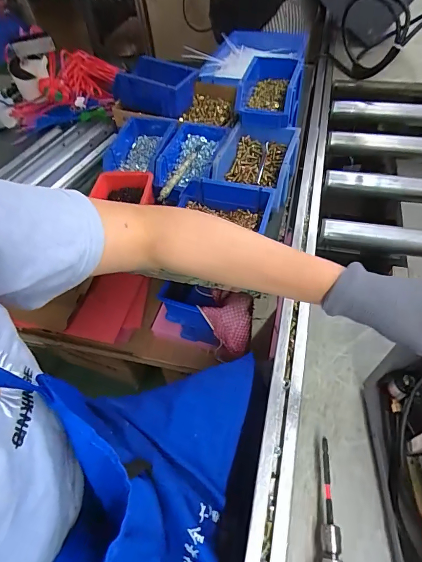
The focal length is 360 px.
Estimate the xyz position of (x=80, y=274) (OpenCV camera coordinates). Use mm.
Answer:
(-114, -5, 313)

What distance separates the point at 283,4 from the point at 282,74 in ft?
1.614

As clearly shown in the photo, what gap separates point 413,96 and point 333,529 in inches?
40.05

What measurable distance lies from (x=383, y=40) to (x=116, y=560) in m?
1.337

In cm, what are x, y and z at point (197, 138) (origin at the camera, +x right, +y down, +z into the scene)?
(-2.6, -27.8, 69.2)

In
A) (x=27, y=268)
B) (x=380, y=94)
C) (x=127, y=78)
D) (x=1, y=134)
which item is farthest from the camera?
(x=380, y=94)

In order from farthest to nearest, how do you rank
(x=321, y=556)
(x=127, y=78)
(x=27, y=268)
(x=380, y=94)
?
(x=380, y=94), (x=127, y=78), (x=321, y=556), (x=27, y=268)

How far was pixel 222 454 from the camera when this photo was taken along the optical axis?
51.3cm

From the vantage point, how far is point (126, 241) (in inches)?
13.76

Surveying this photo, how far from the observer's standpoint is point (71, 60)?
849 millimetres

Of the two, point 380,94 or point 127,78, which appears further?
point 380,94

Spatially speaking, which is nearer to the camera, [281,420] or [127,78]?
[281,420]

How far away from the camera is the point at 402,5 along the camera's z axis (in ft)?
2.798

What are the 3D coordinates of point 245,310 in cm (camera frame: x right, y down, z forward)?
(6.6, 5.7, 68.1)

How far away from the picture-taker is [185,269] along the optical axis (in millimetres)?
374

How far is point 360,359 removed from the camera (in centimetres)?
48.0

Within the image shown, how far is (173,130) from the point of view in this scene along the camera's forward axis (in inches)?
27.43

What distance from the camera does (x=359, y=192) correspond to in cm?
74.6

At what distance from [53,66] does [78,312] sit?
0.607m

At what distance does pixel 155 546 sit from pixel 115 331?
638 mm

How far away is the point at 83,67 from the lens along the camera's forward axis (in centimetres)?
85.9

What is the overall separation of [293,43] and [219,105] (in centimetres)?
26.7

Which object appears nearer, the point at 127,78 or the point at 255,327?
the point at 255,327
